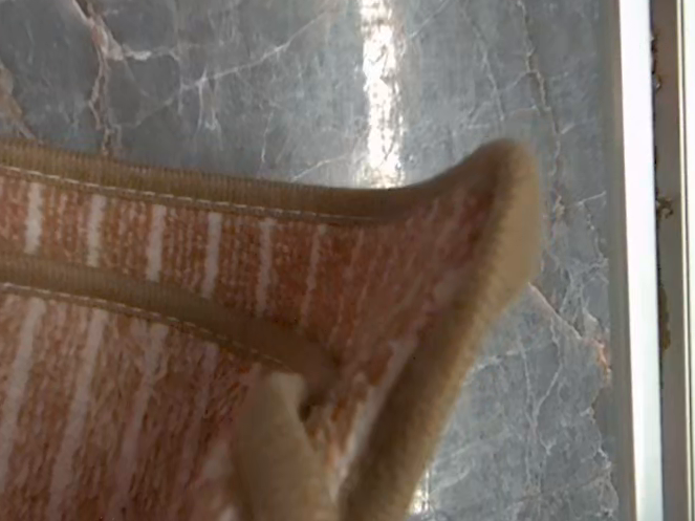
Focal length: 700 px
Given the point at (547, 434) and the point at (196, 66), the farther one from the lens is the point at (547, 434).
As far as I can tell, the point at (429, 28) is 17.3 cm from the camera.
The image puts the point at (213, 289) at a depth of 14.7 cm.
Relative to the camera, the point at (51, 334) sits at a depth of 13.9 cm.
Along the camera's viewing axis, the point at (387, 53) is 17.0 cm out.
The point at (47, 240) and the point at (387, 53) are 8.8 cm apart.
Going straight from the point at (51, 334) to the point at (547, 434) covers 12.8 cm.
